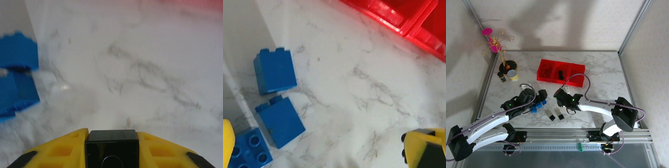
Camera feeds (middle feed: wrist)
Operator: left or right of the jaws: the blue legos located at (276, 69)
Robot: left
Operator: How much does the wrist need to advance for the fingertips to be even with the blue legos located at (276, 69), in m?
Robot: around 0.106 meters
